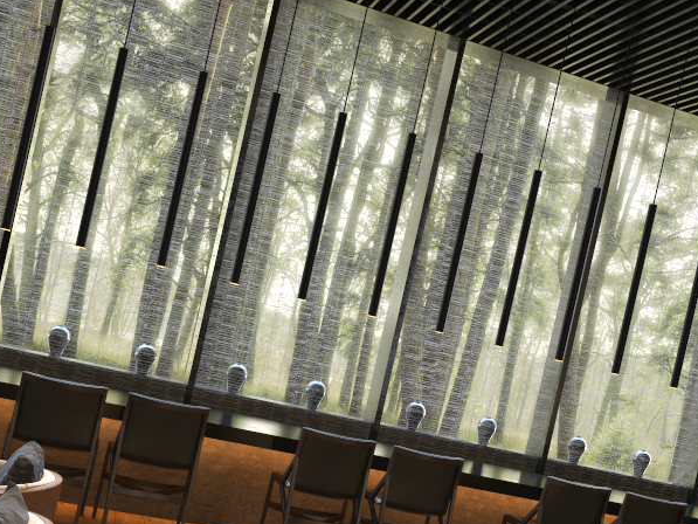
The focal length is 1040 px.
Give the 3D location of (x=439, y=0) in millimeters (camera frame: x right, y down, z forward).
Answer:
(671, -1917, 7859)

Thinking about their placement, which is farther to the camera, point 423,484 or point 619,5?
point 619,5

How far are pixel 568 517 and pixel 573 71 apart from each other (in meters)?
3.83

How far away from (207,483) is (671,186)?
481cm

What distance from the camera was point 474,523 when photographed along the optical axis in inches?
279

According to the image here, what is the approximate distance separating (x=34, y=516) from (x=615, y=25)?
5700 mm

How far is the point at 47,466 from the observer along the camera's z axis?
6.05 meters

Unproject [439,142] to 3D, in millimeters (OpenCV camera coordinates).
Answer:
(721, -946, 8361)

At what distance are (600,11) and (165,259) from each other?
3.43 metres

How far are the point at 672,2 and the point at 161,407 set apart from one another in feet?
13.4

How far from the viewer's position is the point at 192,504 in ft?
21.8

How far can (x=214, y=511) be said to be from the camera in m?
6.66

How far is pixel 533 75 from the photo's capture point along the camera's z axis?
340 inches

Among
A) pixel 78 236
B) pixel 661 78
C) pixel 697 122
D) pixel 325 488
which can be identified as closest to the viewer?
pixel 325 488

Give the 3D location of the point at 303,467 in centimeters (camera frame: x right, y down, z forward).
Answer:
(-27, 121, 606)

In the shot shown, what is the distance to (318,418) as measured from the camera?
813cm

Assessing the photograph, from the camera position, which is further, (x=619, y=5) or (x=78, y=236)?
(x=619, y=5)

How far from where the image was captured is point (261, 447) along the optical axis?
6409 mm

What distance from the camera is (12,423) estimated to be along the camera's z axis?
18.5ft

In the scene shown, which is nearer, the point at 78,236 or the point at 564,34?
the point at 78,236

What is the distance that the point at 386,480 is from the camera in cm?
615

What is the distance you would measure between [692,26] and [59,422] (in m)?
4.80

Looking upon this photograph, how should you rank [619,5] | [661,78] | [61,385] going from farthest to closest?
[661,78] > [619,5] > [61,385]
